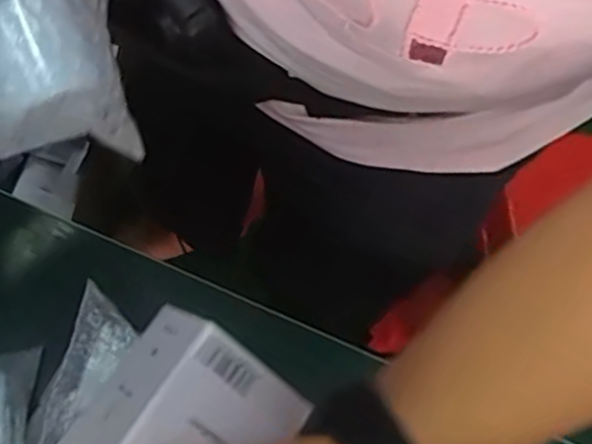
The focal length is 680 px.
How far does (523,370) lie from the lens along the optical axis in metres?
0.29

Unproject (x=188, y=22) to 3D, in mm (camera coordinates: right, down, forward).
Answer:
(-58, -108, 360)

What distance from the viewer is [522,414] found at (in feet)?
0.96

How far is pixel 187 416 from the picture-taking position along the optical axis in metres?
0.33

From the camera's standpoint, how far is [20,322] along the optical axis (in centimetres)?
54.5

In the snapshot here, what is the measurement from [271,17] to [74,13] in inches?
4.01

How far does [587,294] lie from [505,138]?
7.01 inches

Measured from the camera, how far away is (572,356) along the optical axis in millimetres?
294

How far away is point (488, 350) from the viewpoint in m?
0.30

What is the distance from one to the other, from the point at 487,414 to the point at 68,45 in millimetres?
228

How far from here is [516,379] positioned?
29.6 cm

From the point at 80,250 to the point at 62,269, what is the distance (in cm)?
2.3

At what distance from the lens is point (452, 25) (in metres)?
0.22

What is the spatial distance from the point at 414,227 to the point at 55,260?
0.31m

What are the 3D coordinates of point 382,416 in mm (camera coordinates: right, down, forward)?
(35, 86, 339)

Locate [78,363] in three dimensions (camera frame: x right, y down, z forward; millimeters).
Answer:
(-142, 92, 439)

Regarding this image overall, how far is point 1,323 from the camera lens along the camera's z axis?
1.770 feet
